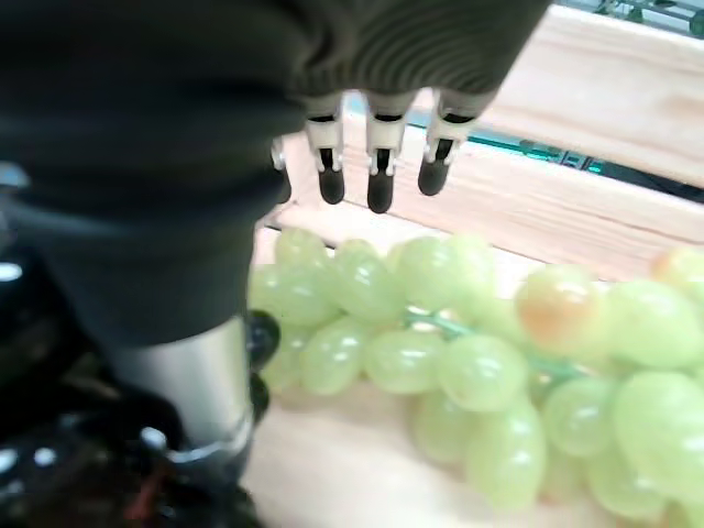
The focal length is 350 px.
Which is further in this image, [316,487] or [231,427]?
[316,487]

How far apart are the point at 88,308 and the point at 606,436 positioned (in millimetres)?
154

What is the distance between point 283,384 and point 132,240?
12.2 cm

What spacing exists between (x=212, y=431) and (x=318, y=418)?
0.265 feet

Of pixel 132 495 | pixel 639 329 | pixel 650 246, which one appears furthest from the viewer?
pixel 650 246

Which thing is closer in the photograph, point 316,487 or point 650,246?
point 316,487

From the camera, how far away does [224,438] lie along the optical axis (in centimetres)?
8.5

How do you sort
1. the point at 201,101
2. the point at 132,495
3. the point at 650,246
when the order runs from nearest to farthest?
the point at 201,101 → the point at 132,495 → the point at 650,246

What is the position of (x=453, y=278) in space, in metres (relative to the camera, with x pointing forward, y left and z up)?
(0.140, -0.047, 0.001)

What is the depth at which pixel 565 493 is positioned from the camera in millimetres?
134

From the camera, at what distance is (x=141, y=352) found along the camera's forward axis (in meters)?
0.068

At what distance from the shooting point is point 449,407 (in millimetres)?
141

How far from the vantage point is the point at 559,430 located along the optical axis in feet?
0.413

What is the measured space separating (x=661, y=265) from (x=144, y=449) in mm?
186

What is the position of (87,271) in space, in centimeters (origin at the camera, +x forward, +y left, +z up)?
(5.5, 3.9, 0.2)

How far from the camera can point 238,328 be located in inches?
3.01

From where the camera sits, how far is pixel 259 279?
157 millimetres

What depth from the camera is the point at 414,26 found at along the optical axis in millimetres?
61

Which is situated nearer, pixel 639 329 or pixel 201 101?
pixel 201 101

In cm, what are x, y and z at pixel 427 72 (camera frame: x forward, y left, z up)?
(7.5, -1.9, 4.5)

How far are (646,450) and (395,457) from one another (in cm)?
8.4

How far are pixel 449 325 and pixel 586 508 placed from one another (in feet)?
0.274

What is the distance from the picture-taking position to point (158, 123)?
0.147 feet
